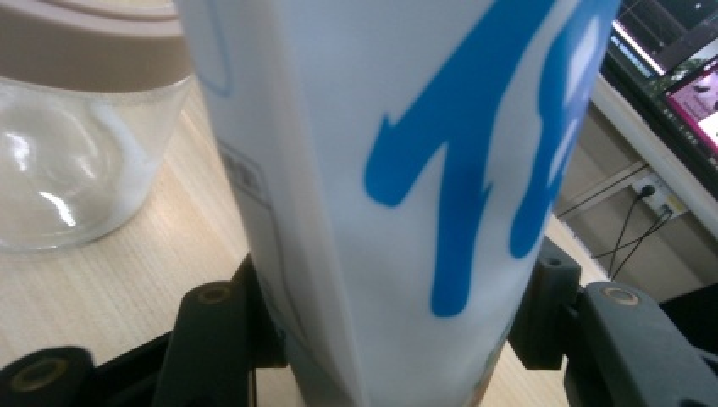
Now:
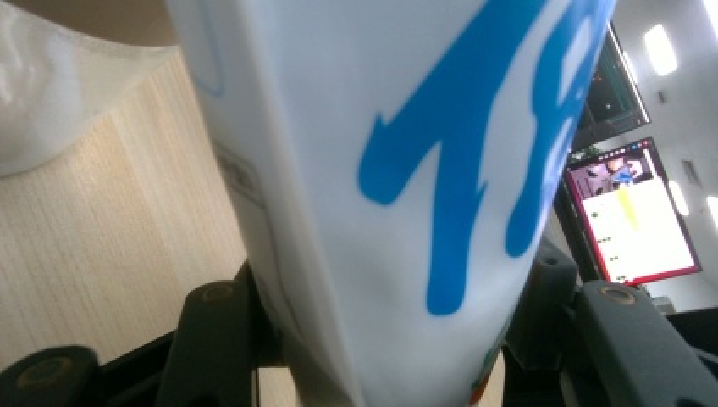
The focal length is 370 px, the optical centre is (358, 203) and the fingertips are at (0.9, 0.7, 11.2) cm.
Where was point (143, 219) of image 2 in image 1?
[216, 250]
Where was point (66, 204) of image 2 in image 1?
[153, 248]
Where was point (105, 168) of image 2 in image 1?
[176, 213]
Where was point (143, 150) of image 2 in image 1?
[204, 191]
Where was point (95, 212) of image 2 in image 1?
[176, 251]
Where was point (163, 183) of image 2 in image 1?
[226, 216]
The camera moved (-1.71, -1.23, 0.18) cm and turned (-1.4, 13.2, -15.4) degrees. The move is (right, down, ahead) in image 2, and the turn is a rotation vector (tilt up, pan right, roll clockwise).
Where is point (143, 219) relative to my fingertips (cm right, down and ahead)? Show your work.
Same point in image 1: (216, 250)
Lens distortion: small
Without the rotation = (216, 250) rotated by (1.4, -13.2, 15.4) degrees = (100, 190)
Shift in x = 100 - 143 = -43 px
Pixels from centre = 100 - 358 = -258 px
Depth = (focal length × move right - pixels from centre × move ahead) / shift = (370 × (-1.71) - (-258) × 0.18) / (-43) = (-632.7 - (-46.44)) / (-43) = -586.26 / (-43) = 13.6 cm
Right of the camera = (x - centre x) × depth / focal length = (143 - 358) × 13.6 / 370 = -7.9 cm
Down from the camera = (y - centre y) × depth / focal length = (219 - 203) × 13.6 / 370 = 0.6 cm
Offset = (right, down, depth) - fingertips = (-7.9, 0.6, 13.6) - (0.9, 0.7, 11.2) = (-8.8, -0.1, 2.4) cm
Between the fingers? no
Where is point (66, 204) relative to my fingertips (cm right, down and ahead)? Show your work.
Same point in image 1: (153, 248)
Lens distortion: small
Without the rotation = (153, 248) rotated by (1.4, -13.2, 15.4) degrees = (19, 167)
Shift in x = 19 - 66 = -47 px
Pixels from centre = 19 - 358 = -339 px
Depth = (focal length × move right - pixels from centre × move ahead) / shift = (370 × (-1.71) - (-339) × 0.18) / (-47) = (-632.7 - (-61.02)) / (-47) = -571.68 / (-47) = 12.2 cm
Right of the camera = (x - centre x) × depth / focal length = (66 - 358) × 12.2 / 370 = -9.6 cm
Down from the camera = (y - centre y) × depth / focal length = (204 - 203) × 12.2 / 370 = 0.0 cm
Offset = (right, down, depth) - fingertips = (-9.6, 0.0, 12.2) - (0.9, 0.7, 11.2) = (-10.5, -0.7, 1.0) cm
Between the fingers? no
